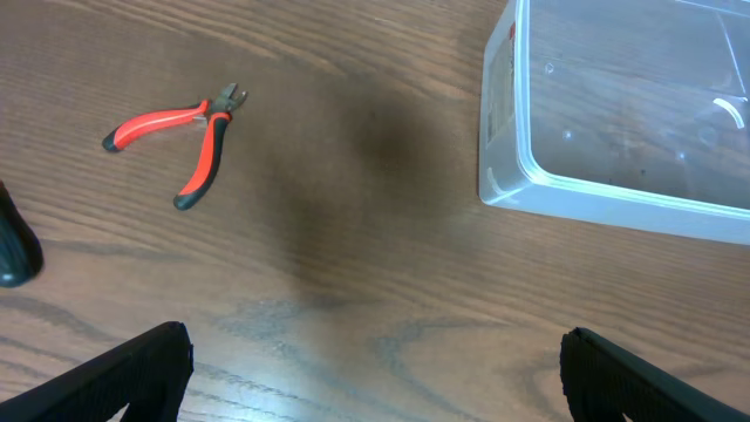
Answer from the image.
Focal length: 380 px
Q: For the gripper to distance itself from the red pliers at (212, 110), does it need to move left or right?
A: right
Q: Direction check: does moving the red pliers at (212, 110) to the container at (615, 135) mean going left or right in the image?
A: right
